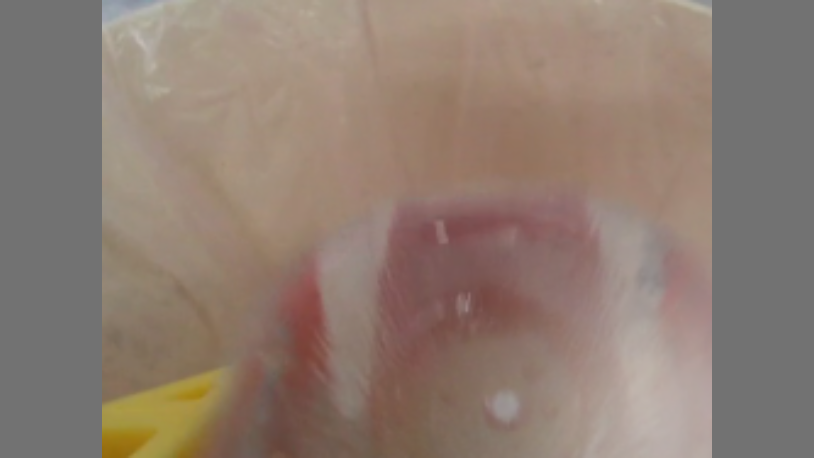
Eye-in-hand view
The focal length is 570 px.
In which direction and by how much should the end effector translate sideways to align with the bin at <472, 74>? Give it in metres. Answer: left 0.008
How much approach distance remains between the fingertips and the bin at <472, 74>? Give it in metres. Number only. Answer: 0.094
